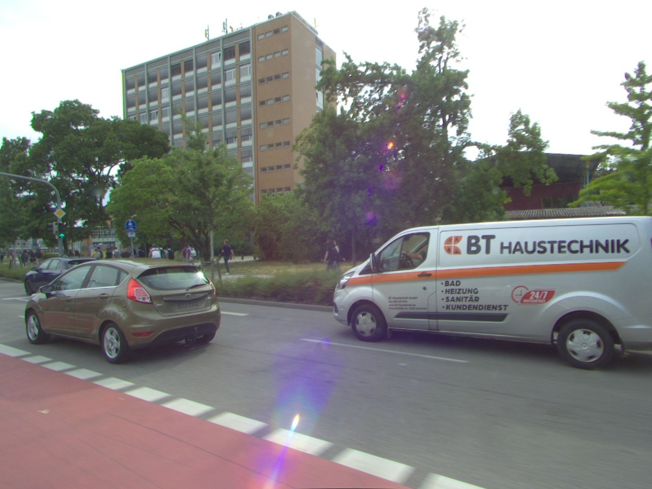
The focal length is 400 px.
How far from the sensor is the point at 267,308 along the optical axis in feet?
37.2

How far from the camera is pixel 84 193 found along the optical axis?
50.4 metres

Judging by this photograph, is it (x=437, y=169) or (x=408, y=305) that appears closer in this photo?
(x=408, y=305)

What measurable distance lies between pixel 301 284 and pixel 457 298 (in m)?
6.39

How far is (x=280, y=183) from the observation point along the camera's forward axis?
67.4m

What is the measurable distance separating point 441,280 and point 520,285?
1149mm

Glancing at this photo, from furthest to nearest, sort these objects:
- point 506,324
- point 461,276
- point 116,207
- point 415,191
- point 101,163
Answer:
point 101,163 → point 116,207 → point 415,191 → point 461,276 → point 506,324

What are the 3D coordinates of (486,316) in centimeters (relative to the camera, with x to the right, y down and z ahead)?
(237, 101, 576)

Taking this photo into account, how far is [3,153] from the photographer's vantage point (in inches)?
2125

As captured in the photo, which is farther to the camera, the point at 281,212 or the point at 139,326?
the point at 281,212

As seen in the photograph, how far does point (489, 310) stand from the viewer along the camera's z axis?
18.9ft

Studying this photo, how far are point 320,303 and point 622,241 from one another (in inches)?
296

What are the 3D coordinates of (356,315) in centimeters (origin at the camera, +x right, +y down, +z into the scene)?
(56, 123, 715)

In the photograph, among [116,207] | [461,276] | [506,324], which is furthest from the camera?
[116,207]

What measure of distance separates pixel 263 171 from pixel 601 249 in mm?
67458

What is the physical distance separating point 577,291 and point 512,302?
0.82 metres

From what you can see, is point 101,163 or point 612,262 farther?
point 101,163

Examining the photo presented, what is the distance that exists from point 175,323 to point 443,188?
15.0 meters

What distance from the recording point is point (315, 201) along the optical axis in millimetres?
19218

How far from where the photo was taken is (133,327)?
545 centimetres

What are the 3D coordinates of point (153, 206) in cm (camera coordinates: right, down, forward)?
(-1023, -215, 2447)

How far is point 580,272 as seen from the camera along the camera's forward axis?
16.8 ft

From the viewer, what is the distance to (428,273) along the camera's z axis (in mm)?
6266
